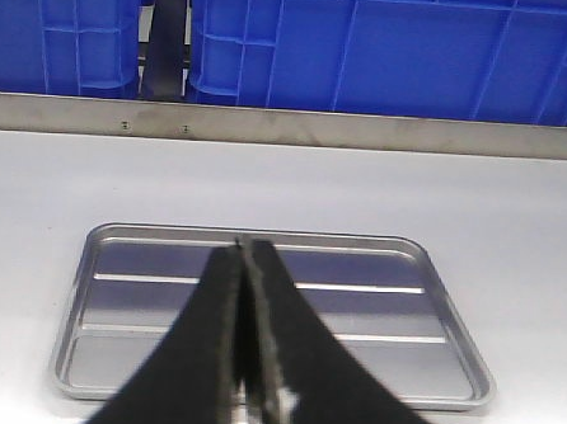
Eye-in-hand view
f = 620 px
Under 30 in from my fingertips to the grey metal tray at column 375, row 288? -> Yes
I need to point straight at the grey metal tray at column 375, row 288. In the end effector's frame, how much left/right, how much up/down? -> 3.6 in right, 7.0 in down
